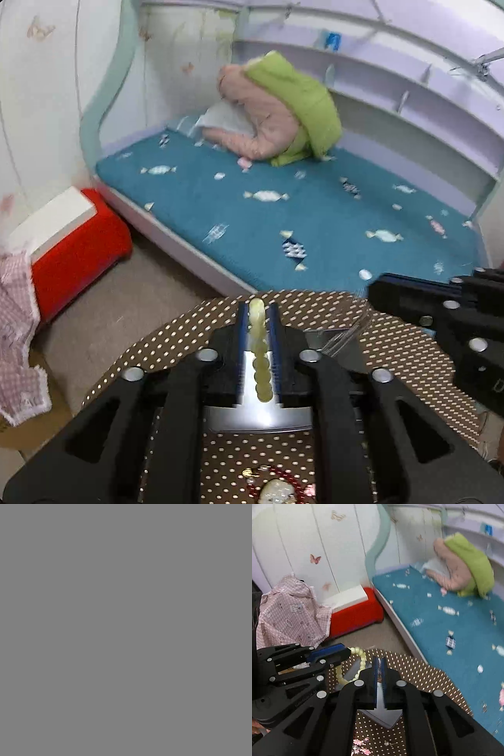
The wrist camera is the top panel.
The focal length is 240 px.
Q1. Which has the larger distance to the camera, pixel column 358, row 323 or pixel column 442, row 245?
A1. pixel column 442, row 245

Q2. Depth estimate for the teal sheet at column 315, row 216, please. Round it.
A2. 0.88 m

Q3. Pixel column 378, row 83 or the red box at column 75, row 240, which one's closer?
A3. the red box at column 75, row 240

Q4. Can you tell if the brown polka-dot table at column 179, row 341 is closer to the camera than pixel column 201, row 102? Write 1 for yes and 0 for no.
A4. 1

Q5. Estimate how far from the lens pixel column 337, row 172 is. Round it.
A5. 1.14 m

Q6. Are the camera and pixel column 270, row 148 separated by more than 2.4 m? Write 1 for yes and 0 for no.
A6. 0

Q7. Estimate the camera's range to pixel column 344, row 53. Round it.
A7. 0.90 m

